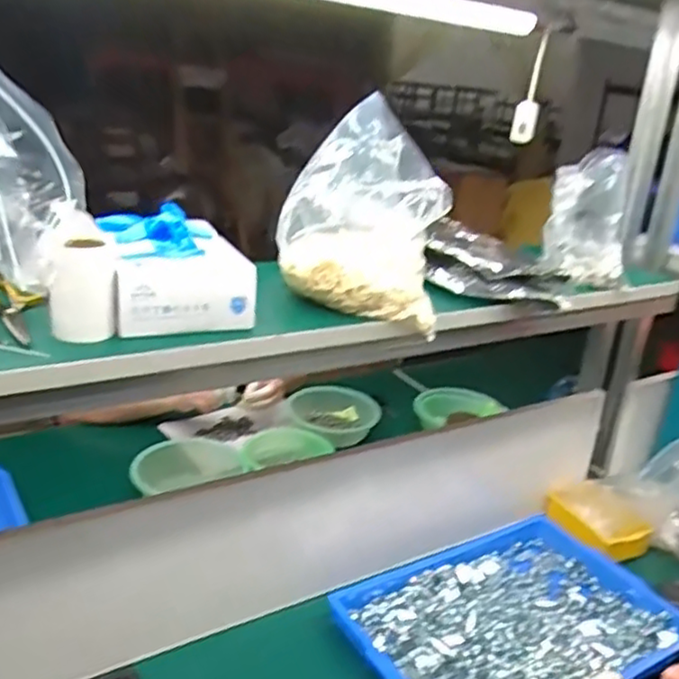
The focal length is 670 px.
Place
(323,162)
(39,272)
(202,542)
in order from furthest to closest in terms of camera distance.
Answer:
(202,542)
(323,162)
(39,272)

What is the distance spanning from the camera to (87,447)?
4.108 ft

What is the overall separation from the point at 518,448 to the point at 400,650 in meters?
0.36

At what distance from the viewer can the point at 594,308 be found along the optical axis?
87.5cm

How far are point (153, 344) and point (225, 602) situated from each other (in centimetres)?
39.5

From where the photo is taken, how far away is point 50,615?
0.71 meters

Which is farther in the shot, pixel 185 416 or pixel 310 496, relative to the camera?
pixel 185 416

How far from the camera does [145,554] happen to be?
74.4 cm

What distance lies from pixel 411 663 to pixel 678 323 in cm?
125.6

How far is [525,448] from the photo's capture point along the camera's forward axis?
105.0cm

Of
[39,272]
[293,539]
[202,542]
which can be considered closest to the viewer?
[39,272]

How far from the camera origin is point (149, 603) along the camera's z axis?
2.515 ft

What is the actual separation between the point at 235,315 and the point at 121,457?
2.471 feet

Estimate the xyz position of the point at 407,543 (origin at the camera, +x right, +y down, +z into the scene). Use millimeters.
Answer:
(97, 292, 963)

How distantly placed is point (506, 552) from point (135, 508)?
573mm

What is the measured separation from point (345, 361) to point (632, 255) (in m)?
0.58

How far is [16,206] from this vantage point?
56.3 centimetres

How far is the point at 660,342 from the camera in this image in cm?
173.6

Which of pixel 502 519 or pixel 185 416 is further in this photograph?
pixel 185 416

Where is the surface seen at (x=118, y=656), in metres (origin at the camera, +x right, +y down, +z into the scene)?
(-0.255, 0.366, 0.777)

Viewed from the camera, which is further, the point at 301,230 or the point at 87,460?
the point at 87,460

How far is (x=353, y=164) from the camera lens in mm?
677

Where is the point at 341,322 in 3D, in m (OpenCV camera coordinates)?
(0.002, -0.017, 0.692)
